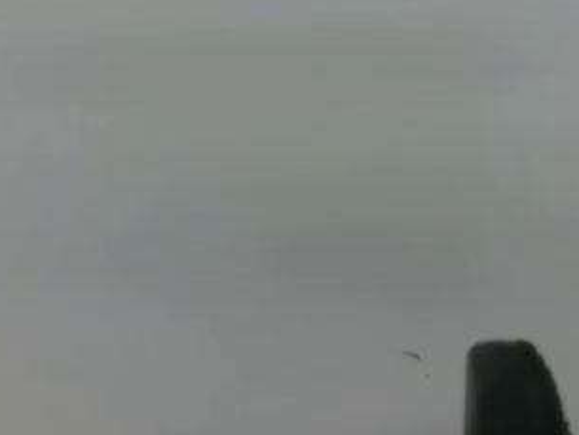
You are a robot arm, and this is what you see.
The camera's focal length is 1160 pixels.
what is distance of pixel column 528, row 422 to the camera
Approximately 10.7 cm

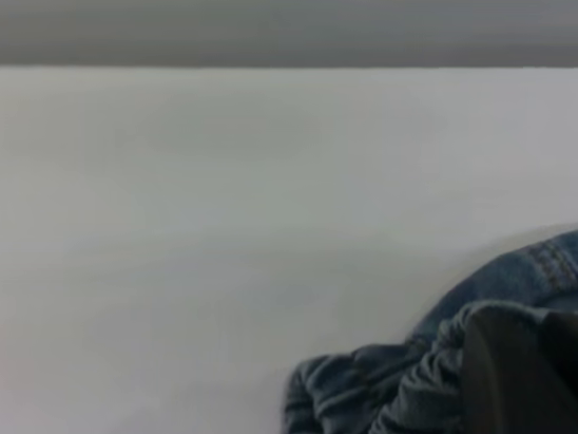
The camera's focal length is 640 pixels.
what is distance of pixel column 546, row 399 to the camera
Approximately 9.5 cm

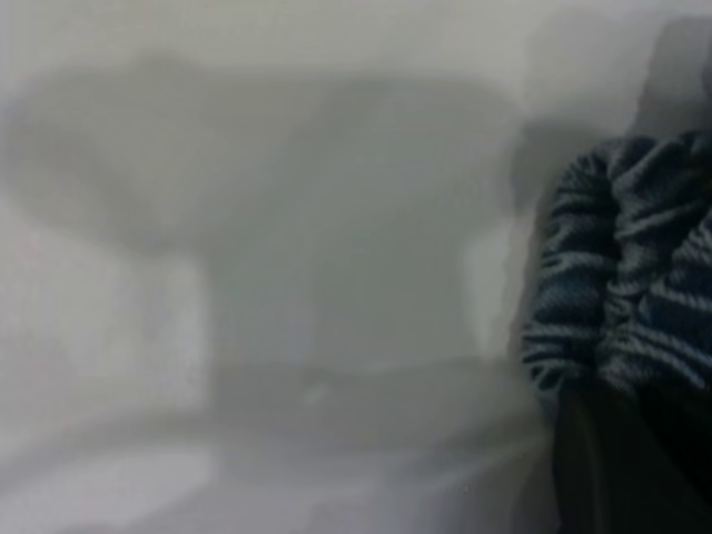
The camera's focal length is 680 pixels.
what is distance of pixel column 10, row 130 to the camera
Approximately 18.7 cm

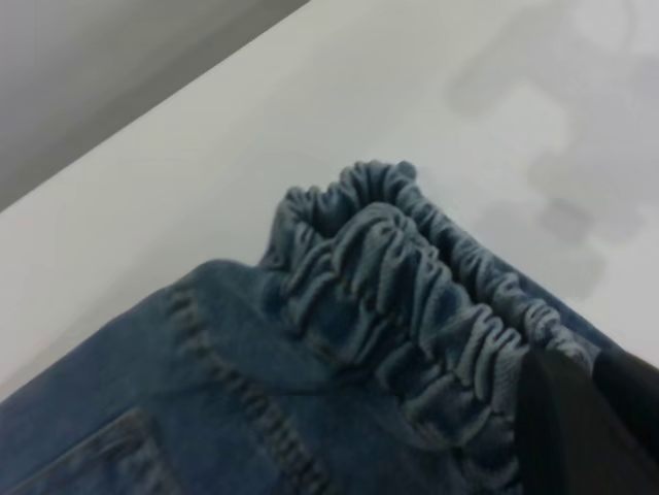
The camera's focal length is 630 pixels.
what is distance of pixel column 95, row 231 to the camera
Approximately 39.1 cm

